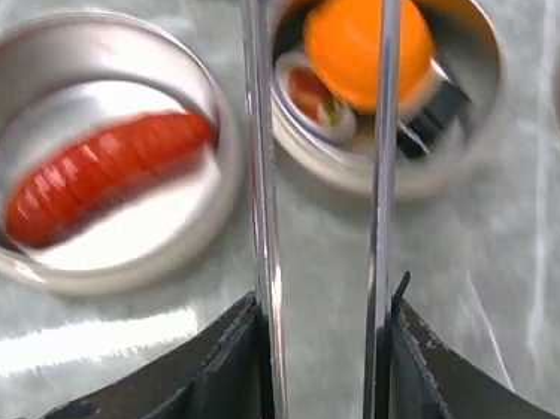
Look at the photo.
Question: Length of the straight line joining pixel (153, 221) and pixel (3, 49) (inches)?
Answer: Around 3.6 inches, point to point.

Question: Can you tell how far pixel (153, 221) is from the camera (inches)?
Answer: About 10.9 inches from the camera.

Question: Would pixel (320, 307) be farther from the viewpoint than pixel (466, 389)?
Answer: Yes.

